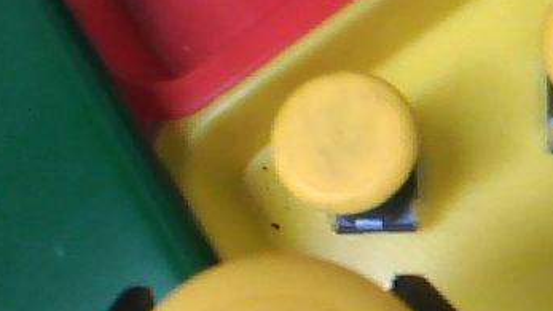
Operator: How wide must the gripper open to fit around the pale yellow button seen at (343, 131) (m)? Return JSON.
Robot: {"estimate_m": 0.037}
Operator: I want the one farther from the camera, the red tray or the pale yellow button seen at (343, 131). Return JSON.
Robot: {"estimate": "red tray"}
